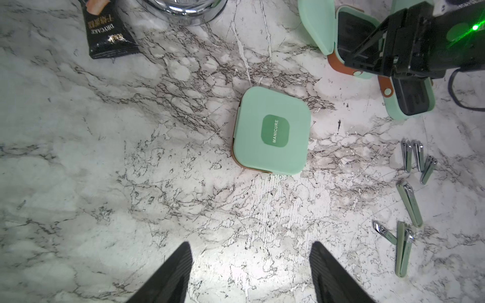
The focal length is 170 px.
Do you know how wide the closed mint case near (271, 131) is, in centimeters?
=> 10.5 centimeters
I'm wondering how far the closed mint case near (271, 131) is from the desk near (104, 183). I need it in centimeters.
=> 21.2 centimeters
